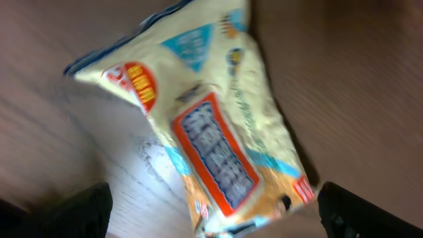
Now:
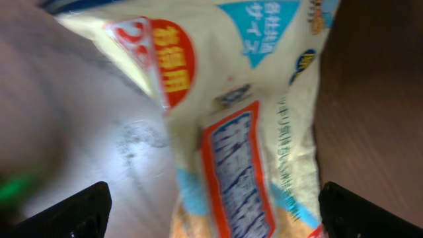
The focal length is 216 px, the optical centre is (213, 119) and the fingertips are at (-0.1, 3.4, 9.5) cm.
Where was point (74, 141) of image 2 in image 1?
[104, 156]
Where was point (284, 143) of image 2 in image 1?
[249, 117]
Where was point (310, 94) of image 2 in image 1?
[256, 76]
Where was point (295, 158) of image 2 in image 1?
[262, 126]
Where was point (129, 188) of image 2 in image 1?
[154, 182]
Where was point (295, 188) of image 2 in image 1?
[271, 149]
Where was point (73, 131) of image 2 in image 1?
[102, 149]
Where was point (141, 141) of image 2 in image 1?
[152, 145]
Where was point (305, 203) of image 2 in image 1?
[284, 159]
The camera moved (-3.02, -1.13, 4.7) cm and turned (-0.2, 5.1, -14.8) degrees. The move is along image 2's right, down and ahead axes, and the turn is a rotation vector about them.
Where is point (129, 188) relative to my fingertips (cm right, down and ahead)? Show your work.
Same point in image 1: (154, 182)
Lens distortion: small
Without the rotation = (154, 182) rotated by (0.2, -5.1, 14.8) degrees = (118, 163)
Shift in y = 163 − 188 = -25 px
Pixels from centre = 163 − 119 = 44 px
Depth = (focal length × move down − pixels from centre × move ahead) ÷ shift = (216 × (-1.13) − 44 × 4.7) ÷ (-25) = (-244.08 − 206.8) ÷ (-25) = -450.88 ÷ (-25) = 18.0 cm
Right of the camera = (x − centre x) × depth ÷ focal length = (129 − 213) × 18.0 ÷ 216 = -7.0 cm
Down from the camera = (y − centre y) × depth ÷ focal length = (188 − 119) × 18.0 ÷ 216 = 5.8 cm
From the fingertips = (right, down, depth) − fingertips = (-7.0, 5.8, 18.0) − (-0.1, 3.4, 9.5) = (-6.9, 2.4, 8.5) cm
Between the fingers? no
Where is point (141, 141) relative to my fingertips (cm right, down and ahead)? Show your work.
Same point in image 1: (152, 145)
Lens distortion: small
Without the rotation = (152, 145) rotated by (0.2, -5.1, 14.8) degrees = (126, 126)
Shift in x = 126 − 141 = -15 px
Pixels from centre = 126 − 213 = -87 px
Depth = (focal length × move right − pixels from centre × move ahead) ÷ shift = (216 × (-3.02) − (-87) × 4.7) ÷ (-15) = (-652.32 − (-408.9)) ÷ (-15) = -243.42 ÷ (-15) = 16.2 cm
Right of the camera = (x − centre x) × depth ÷ focal length = (141 − 213) × 16.2 ÷ 216 = -5.4 cm
Down from the camera = (y − centre y) × depth ÷ focal length = (141 − 119) × 16.2 ÷ 216 = 1.6 cm
From the fingertips = (right, down, depth) − fingertips = (-5.4, 1.6, 16.2) − (-0.1, 3.4, 9.5) = (-5.3, -1.8, 6.7) cm
Between the fingers? no
